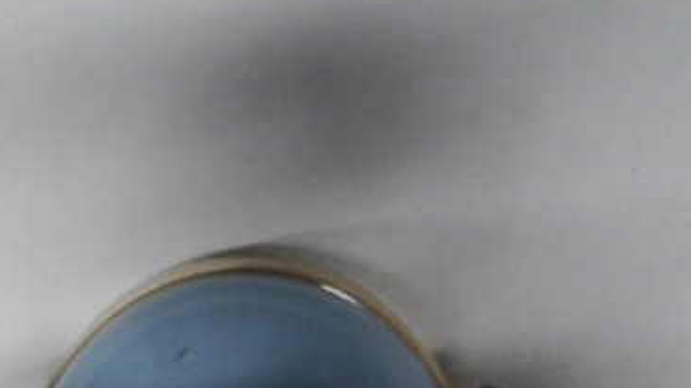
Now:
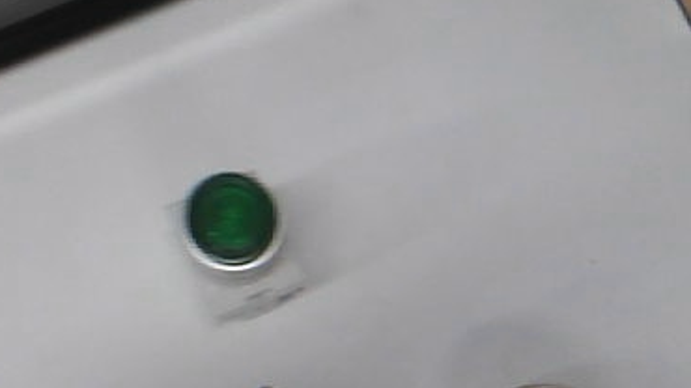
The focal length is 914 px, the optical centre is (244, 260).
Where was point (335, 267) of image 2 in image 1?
out of view
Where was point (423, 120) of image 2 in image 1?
out of view
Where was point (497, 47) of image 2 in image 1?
out of view
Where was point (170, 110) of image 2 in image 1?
out of view
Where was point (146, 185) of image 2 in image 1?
out of view
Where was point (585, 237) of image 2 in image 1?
out of view
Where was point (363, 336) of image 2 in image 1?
out of view
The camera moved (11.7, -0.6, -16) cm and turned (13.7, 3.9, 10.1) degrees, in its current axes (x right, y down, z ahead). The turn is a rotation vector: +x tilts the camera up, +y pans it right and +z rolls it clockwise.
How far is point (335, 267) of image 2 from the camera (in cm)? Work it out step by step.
In image 1: out of view, so can't triangulate
Depth by eye ≈ 31.1 cm
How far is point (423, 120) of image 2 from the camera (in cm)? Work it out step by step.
In image 1: out of view, so can't triangulate
Depth by eye ≈ 32.3 cm
